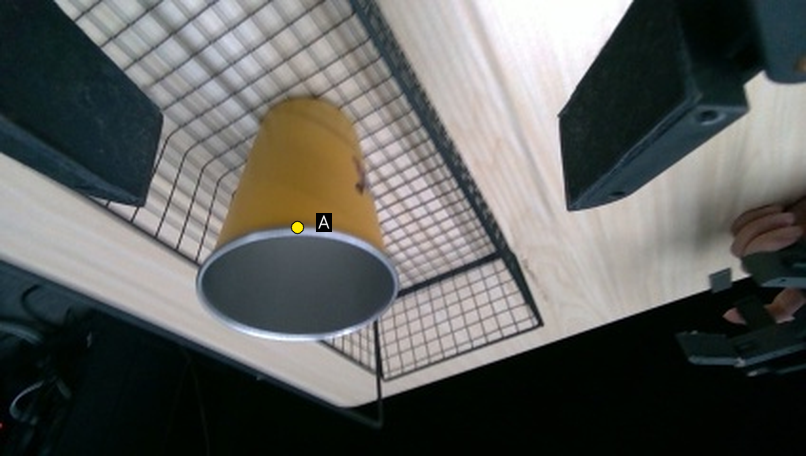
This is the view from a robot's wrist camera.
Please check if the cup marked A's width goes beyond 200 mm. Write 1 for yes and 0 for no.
0
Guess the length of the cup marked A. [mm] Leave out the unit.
112
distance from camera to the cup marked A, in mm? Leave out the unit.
151
